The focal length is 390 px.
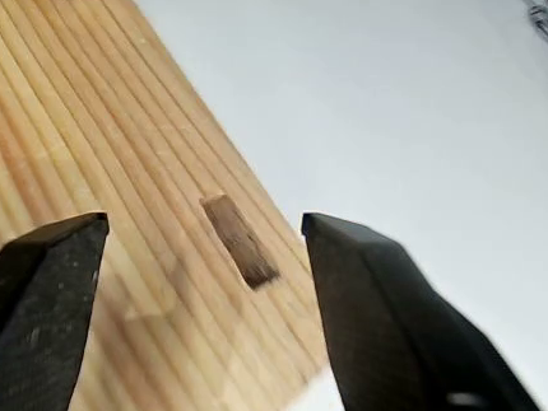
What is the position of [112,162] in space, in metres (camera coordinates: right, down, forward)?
(-0.063, -0.017, 0.143)

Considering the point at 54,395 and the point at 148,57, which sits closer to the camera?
the point at 54,395

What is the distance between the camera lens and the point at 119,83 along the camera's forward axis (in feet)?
0.529

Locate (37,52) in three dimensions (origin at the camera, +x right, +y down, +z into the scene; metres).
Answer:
(-0.097, -0.063, 0.147)

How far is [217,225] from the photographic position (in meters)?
0.157

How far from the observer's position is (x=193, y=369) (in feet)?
0.414

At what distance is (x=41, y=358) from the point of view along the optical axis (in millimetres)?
63

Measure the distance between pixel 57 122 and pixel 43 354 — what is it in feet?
0.339

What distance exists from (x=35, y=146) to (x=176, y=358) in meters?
0.090

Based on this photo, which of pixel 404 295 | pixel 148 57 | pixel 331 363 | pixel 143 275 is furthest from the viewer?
pixel 148 57

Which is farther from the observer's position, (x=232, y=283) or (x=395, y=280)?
(x=232, y=283)

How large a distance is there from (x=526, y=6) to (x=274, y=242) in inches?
24.44

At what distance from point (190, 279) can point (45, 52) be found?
11.2 cm

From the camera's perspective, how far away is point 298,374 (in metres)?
0.146

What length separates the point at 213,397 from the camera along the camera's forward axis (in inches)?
4.95

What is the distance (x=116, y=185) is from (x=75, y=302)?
0.231 ft

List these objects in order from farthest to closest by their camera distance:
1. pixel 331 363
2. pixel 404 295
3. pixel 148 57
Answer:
pixel 148 57, pixel 331 363, pixel 404 295

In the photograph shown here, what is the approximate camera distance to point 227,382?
13.1 cm

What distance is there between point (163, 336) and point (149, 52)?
131 mm

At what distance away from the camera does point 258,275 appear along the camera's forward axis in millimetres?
156

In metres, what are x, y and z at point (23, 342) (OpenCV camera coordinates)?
(-0.040, 0.022, 0.057)

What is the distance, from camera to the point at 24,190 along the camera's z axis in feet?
0.400

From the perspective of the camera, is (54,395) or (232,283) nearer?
(54,395)
